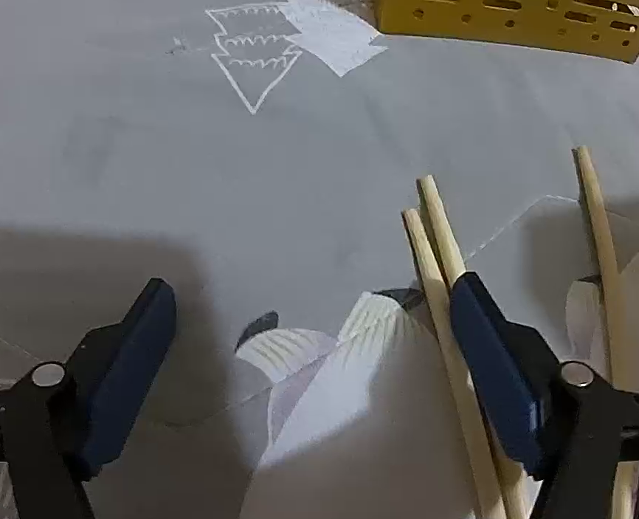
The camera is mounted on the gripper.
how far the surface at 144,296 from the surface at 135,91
About 3.5 inches.
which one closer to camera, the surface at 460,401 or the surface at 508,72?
The surface at 460,401.
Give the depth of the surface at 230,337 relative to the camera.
About 4.8 inches.
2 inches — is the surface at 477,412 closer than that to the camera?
No.
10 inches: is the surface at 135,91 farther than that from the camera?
No.
